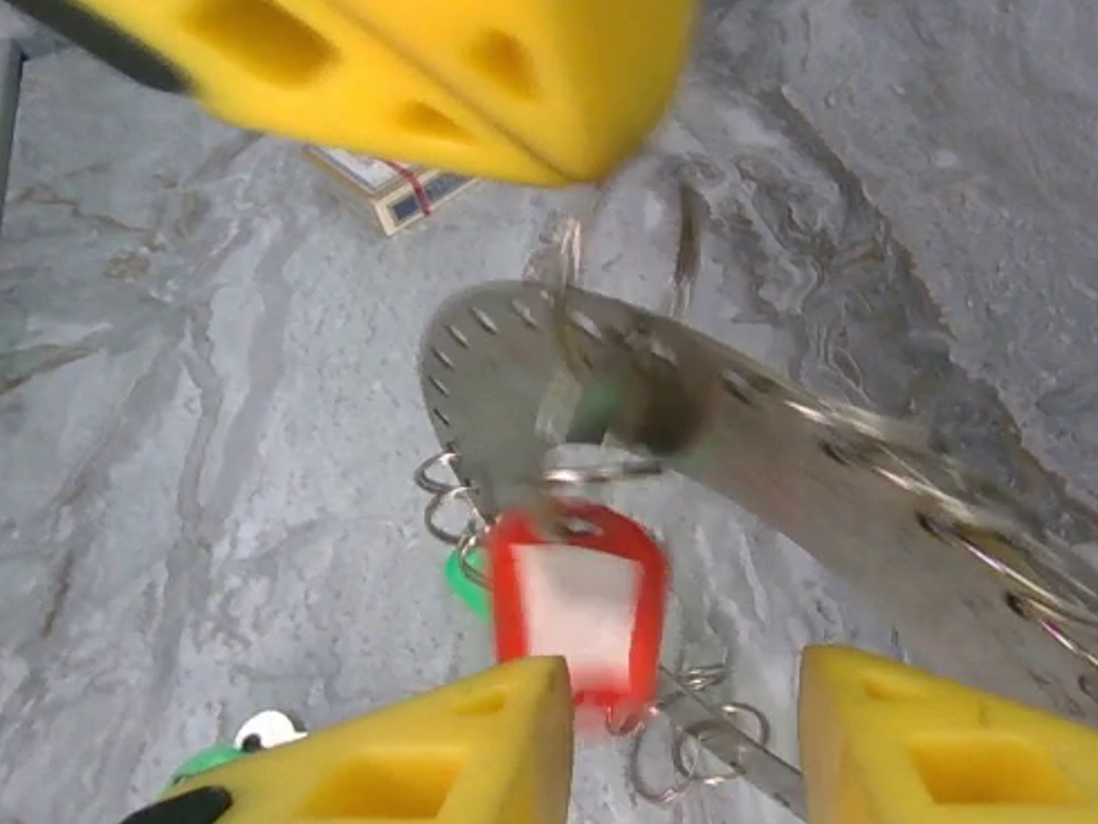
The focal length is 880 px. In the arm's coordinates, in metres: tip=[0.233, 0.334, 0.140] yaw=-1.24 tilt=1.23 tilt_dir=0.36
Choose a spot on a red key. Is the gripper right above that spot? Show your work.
Red key: pixel (573, 609)
Where the gripper would land: below the image
Gap right in the image ≈ -0.016 m
Gap up in the image ≈ 0.018 m
Image right, in the arm's axes = (cos(yaw), sin(yaw)) = (cos(-1.24), sin(-1.24)) = (0.325, -0.946)
Image up, in the arm's axes = (-sin(yaw), cos(yaw)) = (0.946, 0.325)
Move = gap right · image right + gap up · image up = -0.016 · (0.325, -0.946) + 0.018 · (0.946, 0.325) = (0.012, 0.021) m
Target = tip + move = (0.233, 0.334) + (0.012, 0.021) = (0.245, 0.355) m
Length of the move = √(0.012² + 0.021²) = 0.024 m
Lined up (within 0.02 m)? 0.024 ≥ 0.02, so no
